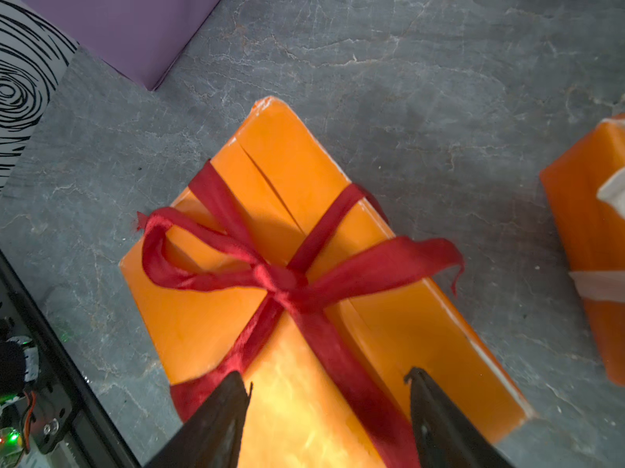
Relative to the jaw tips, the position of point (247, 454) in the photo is lower.
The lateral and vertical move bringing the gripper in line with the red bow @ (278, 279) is 2.2 cm left and 1.8 cm up.
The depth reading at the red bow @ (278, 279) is 11.7 cm.
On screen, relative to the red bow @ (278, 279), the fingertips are lower.
